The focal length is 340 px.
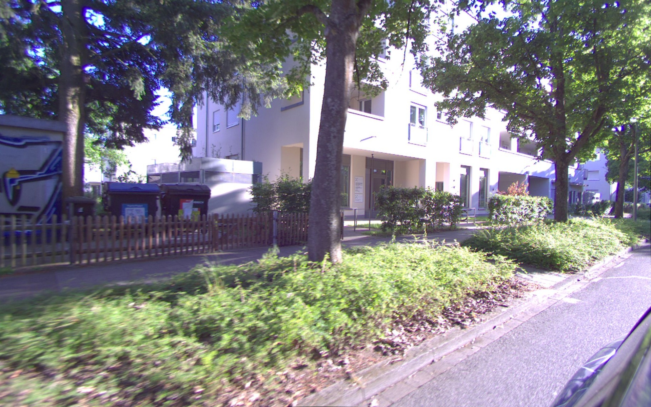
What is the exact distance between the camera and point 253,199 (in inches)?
503

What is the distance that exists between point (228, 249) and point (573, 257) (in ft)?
26.4

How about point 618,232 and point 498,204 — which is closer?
point 618,232

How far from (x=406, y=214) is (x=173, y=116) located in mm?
8512

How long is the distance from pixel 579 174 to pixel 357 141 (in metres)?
38.7

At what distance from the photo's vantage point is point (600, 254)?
8.55 m

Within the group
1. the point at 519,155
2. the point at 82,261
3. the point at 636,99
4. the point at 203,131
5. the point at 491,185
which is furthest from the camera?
the point at 519,155

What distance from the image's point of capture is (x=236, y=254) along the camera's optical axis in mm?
7147

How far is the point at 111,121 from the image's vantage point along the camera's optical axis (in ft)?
48.6

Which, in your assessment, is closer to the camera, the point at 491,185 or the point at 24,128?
the point at 24,128

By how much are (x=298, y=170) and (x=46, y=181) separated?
1061 cm

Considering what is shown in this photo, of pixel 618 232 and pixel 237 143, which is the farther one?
pixel 237 143

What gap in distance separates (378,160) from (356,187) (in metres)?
2.67

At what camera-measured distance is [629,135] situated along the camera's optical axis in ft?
57.3

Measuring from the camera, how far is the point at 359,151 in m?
18.6

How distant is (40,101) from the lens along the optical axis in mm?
14448

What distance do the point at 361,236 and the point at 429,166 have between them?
37.6 ft

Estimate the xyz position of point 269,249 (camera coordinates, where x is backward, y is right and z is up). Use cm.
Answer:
(-794, -123, -112)

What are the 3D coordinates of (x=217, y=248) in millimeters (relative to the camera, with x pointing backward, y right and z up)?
(-7467, -2293, -1043)

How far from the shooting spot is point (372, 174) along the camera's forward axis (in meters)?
20.6

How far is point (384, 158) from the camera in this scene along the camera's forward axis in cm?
2130

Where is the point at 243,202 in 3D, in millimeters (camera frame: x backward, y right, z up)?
(-13210, -3038, -127)

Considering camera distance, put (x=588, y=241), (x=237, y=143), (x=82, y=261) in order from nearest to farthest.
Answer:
(x=82, y=261)
(x=588, y=241)
(x=237, y=143)
